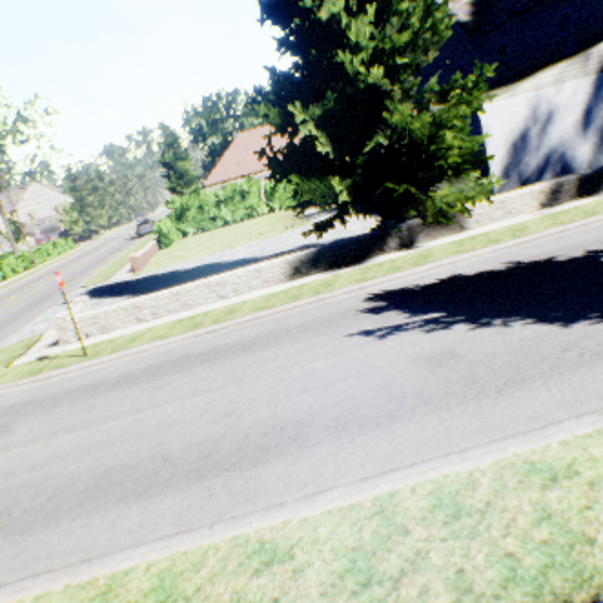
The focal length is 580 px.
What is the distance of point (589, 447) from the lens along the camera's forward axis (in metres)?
5.70

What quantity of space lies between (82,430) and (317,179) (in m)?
9.91

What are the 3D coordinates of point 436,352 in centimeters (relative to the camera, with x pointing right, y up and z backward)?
(209, -82, -928)

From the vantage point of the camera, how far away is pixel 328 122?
16345mm

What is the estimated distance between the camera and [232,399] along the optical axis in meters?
9.49

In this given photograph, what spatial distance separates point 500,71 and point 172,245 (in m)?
23.1

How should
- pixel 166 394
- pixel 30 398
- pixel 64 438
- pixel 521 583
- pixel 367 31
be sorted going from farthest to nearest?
pixel 367 31
pixel 30 398
pixel 166 394
pixel 64 438
pixel 521 583

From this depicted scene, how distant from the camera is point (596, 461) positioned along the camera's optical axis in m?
5.45

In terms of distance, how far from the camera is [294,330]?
493 inches

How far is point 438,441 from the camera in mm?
6689

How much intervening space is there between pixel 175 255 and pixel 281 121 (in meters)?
19.3

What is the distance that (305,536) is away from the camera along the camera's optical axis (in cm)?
539

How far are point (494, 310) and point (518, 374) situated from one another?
2.84 meters

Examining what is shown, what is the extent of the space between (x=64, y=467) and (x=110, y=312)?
882cm

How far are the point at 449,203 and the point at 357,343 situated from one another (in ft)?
24.7

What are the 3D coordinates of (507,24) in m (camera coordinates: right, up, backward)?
(9.14, 12.38, -26.97)

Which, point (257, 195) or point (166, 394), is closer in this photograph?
point (166, 394)

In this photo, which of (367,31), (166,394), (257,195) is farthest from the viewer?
(257,195)

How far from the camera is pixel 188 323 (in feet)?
50.5

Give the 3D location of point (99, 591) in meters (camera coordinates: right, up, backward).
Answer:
(-1.91, -2.73, -5.32)

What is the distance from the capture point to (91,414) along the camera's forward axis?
34.6ft

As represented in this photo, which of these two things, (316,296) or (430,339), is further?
(316,296)

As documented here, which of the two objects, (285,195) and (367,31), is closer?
(367,31)
